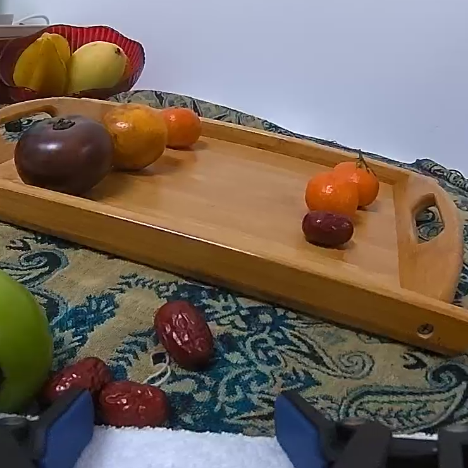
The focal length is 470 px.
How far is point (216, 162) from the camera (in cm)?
38.6
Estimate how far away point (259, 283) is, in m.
0.230
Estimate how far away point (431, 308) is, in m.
0.200
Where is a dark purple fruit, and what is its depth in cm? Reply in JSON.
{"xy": [64, 153], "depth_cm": 27.2}
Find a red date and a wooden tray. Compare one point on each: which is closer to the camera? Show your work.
Red date: at (183, 330), depth ~ 19.6 cm
Wooden tray: at (218, 210), depth ~ 30.3 cm
Compare the depths: 19.6 < 30.3
Closer to the camera: red date
